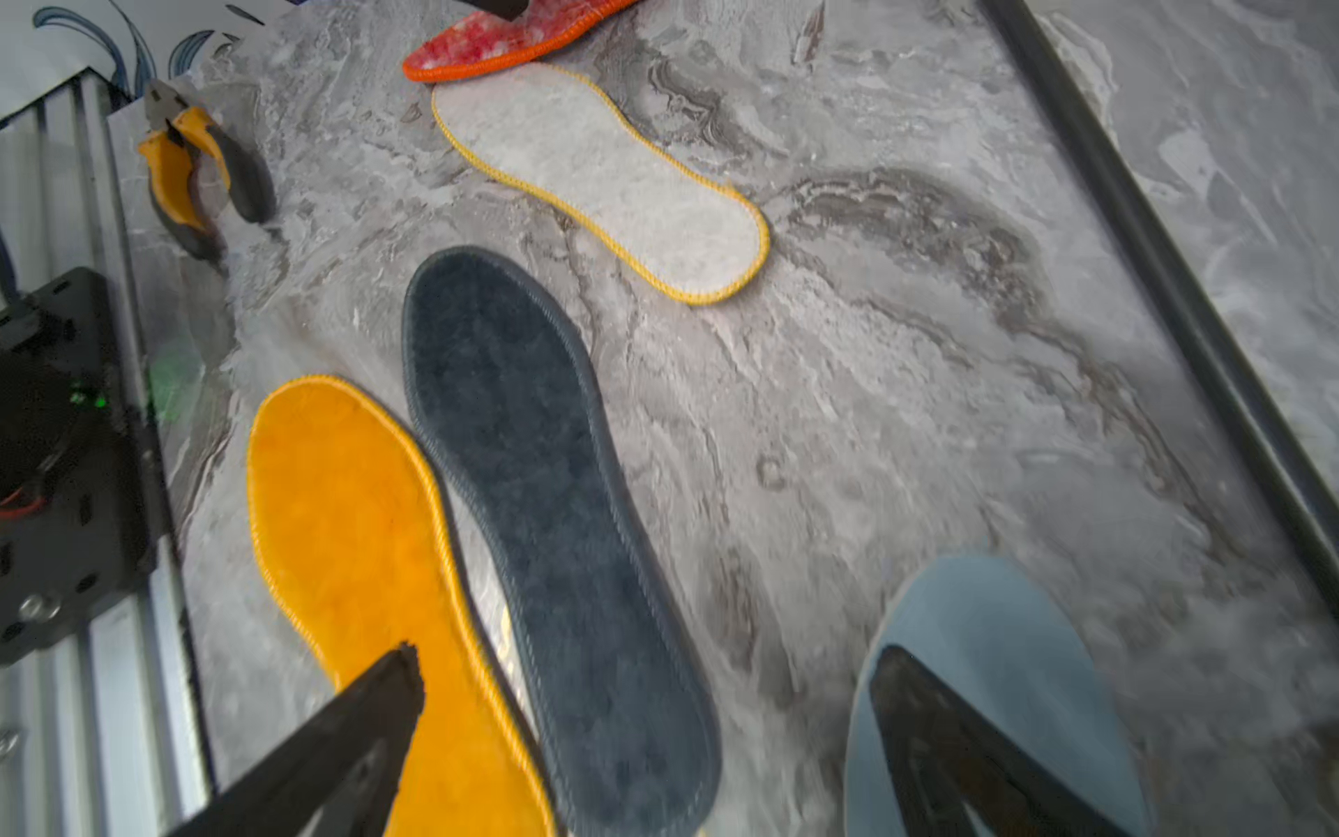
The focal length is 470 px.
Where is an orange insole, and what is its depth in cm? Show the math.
Position in the image: (351, 538)
Opposite edges: (311, 648), (467, 593)
Span in the image = sqrt((467 - 311)**2 + (648 - 593)**2) = 165 px
Real span ~ 6.7 cm
Distance = focal length * real span / span in the image = 470 * 6.7 / 165 = 19.1 cm
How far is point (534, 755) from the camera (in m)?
0.168
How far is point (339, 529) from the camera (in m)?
0.200
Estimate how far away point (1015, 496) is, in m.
0.176
